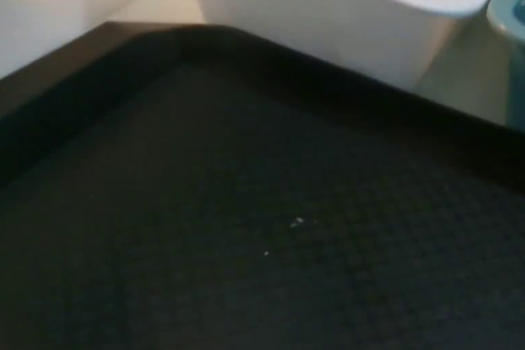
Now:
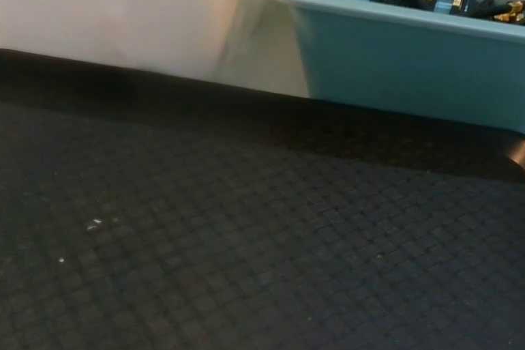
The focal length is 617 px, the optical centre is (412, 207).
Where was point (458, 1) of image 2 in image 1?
out of view
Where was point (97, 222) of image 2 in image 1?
[299, 221]
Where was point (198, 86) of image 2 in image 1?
[403, 97]
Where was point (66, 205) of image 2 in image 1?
[275, 197]
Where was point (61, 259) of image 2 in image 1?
[266, 252]
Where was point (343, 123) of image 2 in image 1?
out of view
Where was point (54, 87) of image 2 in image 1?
[276, 75]
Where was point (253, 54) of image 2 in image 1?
[454, 67]
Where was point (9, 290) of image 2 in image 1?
[220, 273]
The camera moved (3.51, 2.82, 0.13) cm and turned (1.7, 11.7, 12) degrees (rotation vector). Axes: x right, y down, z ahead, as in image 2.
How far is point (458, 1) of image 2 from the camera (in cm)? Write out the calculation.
In image 1: out of view, so can't triangulate
Estimated depth ≈ 58.4 cm
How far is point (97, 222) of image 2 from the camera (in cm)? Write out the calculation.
In image 1: (299, 221)
Lens distortion: small
Corrected for the turn = (299, 221) rotated by (-1.7, -11.7, -12) degrees = (170, 279)
Disparity in x = 170 − 97 = 73 px
Pixels from centre = 170 − 412 = -242 px
Depth = (focal length × move right − pixels from centre × move ahead) ÷ disparity = (617 × 3.51 − (-242) × 0.13) ÷ 73 = (2165.67 − (-31.46)) ÷ 73 = 2197.13 ÷ 73 = 30.1 cm
